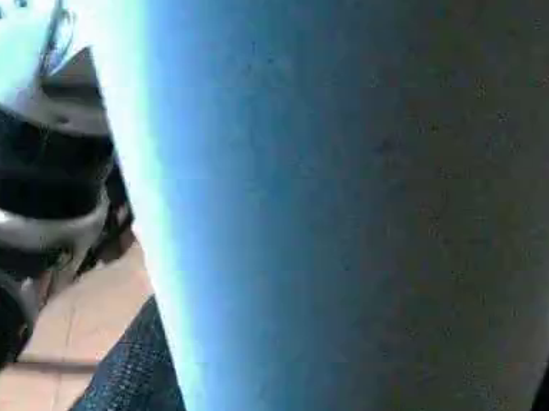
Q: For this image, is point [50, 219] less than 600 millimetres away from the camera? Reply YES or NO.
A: YES
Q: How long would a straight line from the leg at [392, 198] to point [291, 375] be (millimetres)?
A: about 22 millimetres
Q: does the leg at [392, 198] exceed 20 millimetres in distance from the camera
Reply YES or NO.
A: YES
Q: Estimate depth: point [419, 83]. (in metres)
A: about 0.039 metres
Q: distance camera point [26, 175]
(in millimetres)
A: about 250 millimetres
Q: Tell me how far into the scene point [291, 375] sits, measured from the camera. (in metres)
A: about 0.055 metres
